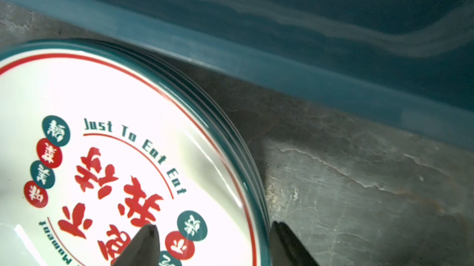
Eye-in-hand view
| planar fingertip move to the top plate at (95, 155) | Left 2.7 inches / up 0.2 inches |
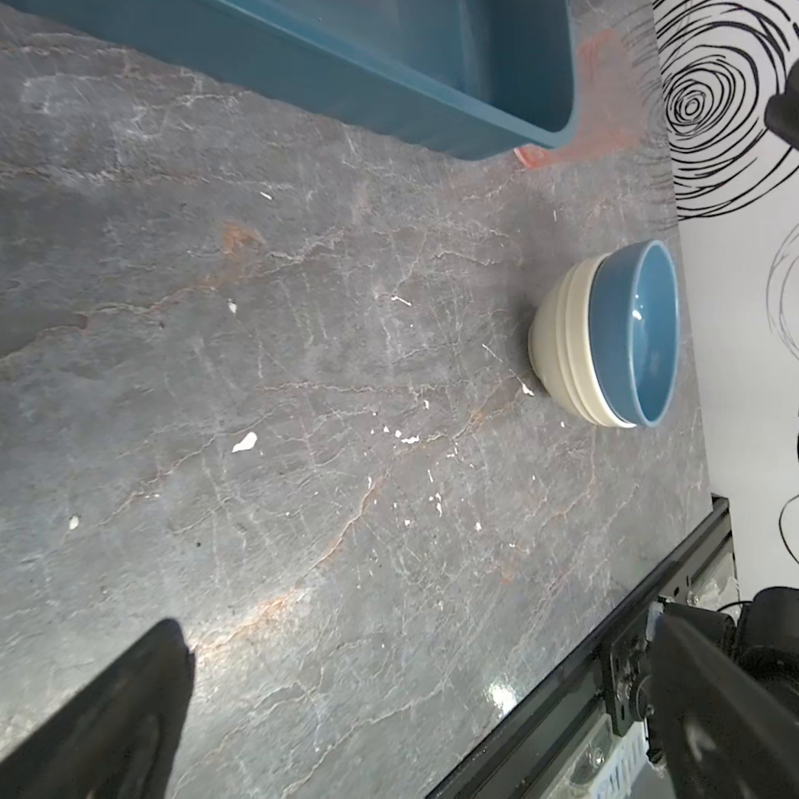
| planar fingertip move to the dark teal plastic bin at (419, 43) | Right 0.1 inches / up 4.1 inches |
